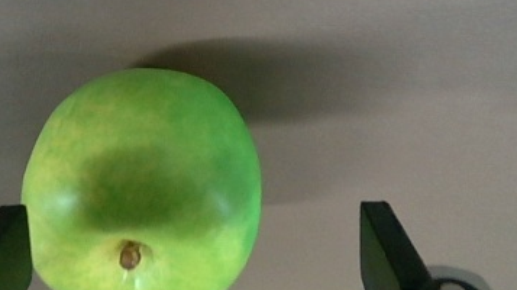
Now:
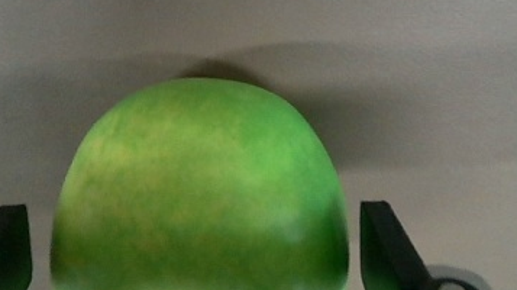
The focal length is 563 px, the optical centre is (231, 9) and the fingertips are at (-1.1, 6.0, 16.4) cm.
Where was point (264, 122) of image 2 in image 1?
[189, 104]
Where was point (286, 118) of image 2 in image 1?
[209, 100]
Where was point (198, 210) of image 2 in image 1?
[131, 172]
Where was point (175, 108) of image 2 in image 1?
[118, 93]
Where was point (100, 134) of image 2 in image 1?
[60, 114]
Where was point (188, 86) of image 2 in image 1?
[132, 75]
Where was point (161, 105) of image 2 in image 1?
[107, 91]
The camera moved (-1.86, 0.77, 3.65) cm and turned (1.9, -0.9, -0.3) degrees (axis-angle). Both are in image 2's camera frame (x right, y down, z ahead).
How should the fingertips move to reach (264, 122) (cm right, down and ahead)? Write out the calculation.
In image 1: (189, 104)
Lens distortion: small
With the camera's turn undone = (189, 104) rotated by (-1.9, 0.9, 0.3) degrees = (197, 123)
Shift in x = 197 − 264 = -67 px
Pixels from centre = 197 − 231 = -34 px
Depth = (focal length × move right − pixels from centre × move ahead) ÷ shift = (563 × (-1.86) − (-34) × 3.65) ÷ (-67) = (-1047.18 − (-124.1)) ÷ (-67) = -923.08 ÷ (-67) = 13.8 cm
Right of the camera = (x − centre x) × depth ÷ focal length = (264 − 231) × 13.8 ÷ 563 = 0.8 cm
Down from the camera = (y − centre y) × depth ÷ focal length = (122 − 9) × 13.8 ÷ 563 = 2.8 cm
From the fingertips = (right, down, depth) − fingertips = (0.8, 2.8, 13.8) − (-1.1, 6.0, 16.4) = (1.9, -3.2, -2.6) cm
Between the fingers? no
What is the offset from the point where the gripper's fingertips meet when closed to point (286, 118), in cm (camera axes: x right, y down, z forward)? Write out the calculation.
In image 1: (209, 100)
Lens distortion: small
With the camera's turn undone = (209, 100) rotated by (-1.9, 0.9, 0.3) degrees = (217, 119)
Shift in x = 217 − 286 = -69 px
Pixels from centre = 217 − 231 = -14 px
Depth = (focal length × move right − pixels from centre × move ahead) ÷ shift = (563 × (-1.86) − (-14) × 3.65) ÷ (-69) = (-1047.18 − (-51.1)) ÷ (-69) = -996.08 ÷ (-69) = 14.4 cm
Right of the camera = (x − centre x) × depth ÷ focal length = (286 − 231) × 14.4 ÷ 563 = 1.4 cm
Down from the camera = (y − centre y) × depth ÷ focal length = (118 − 9) × 14.4 ÷ 563 = 2.8 cm
From the fingertips = (right, down, depth) − fingertips = (1.4, 2.8, 14.4) − (-1.1, 6.0, 16.4) = (2.5, -3.2, -2.0) cm
Between the fingers? no
